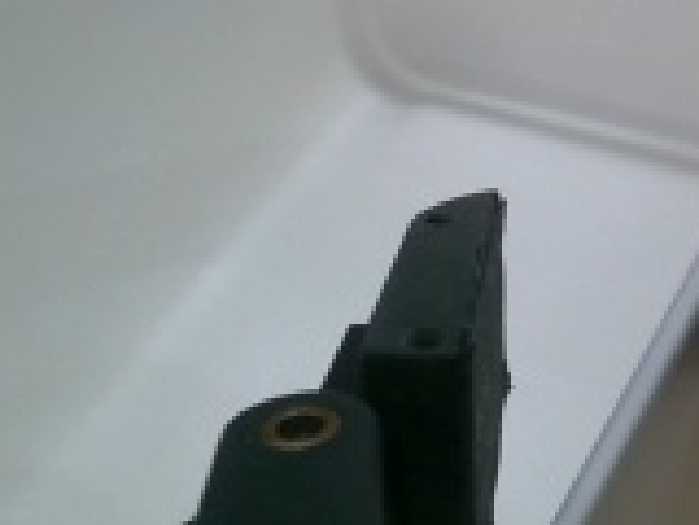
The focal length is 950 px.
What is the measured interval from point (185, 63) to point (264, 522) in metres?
0.216

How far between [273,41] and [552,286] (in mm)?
110

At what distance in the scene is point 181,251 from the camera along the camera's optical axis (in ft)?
0.922

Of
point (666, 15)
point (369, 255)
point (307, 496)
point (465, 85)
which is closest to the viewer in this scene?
point (307, 496)

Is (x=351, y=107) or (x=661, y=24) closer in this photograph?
(x=661, y=24)

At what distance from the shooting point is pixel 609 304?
24.0 cm

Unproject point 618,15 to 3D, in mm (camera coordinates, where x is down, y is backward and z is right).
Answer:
(-68, -249, 73)

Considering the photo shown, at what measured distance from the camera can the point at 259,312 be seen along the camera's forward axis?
0.889 feet

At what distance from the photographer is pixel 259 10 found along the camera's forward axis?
0.912 feet

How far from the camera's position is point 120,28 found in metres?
0.248

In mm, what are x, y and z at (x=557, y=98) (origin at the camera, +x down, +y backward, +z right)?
(-49, -278, 62)

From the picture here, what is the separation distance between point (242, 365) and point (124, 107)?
72 mm

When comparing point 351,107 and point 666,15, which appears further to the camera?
point 351,107

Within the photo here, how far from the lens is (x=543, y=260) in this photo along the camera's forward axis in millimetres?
254

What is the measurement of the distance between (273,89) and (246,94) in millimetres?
10

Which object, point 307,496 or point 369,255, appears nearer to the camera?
point 307,496

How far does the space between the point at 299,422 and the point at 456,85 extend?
9.34 inches

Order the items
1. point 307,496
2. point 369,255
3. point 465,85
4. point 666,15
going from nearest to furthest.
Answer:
point 307,496 < point 666,15 < point 369,255 < point 465,85

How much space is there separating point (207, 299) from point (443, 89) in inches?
3.79

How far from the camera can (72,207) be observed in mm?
255

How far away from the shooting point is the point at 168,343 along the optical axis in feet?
0.897

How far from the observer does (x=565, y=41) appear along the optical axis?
0.264m

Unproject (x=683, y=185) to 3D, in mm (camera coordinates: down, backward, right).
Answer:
(-21, -255, 94)
